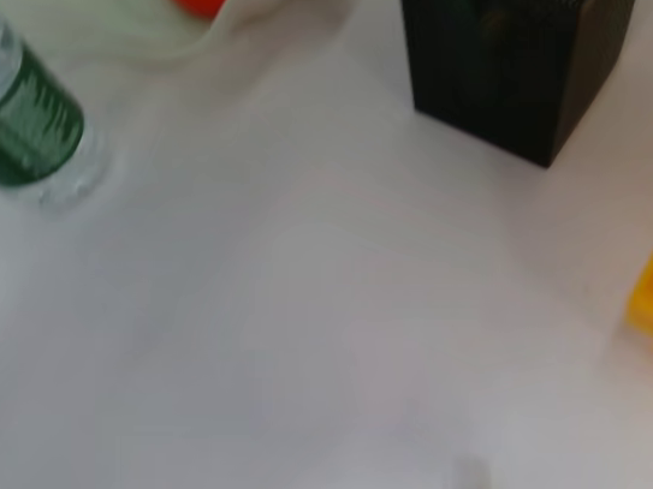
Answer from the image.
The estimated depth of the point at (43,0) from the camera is 41 cm.
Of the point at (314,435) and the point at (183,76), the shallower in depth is the point at (314,435).
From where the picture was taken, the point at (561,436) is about 29 cm away.
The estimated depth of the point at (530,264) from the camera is 32 cm.
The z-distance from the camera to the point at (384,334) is 31 cm.
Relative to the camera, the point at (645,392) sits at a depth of 29 cm.
